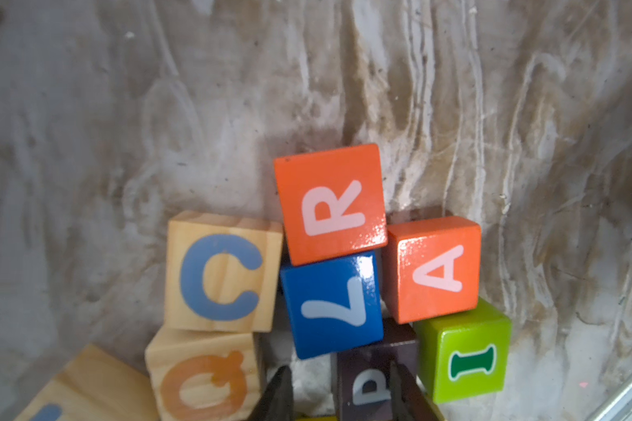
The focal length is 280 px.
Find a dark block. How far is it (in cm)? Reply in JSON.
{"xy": [362, 364], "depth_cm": 9.3}
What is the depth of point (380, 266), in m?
0.102
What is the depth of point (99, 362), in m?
0.084
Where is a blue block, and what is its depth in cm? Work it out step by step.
Location: (331, 289)
Endpoints: (288, 313), (379, 297)
Apparent size = sqrt((379 - 288)^2 + (313 - 297)^2) = 92 px
Actual size: about 2.9 cm
Distance = focal length * actual size / apparent size = 280 * 2.9 / 92 = 8.8 cm
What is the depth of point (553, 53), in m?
0.099
